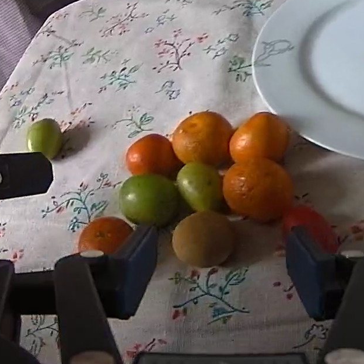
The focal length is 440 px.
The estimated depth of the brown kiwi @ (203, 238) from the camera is 19 cm.
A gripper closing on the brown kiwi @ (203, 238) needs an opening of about 3 cm.
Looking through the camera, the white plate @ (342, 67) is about 27 cm away.
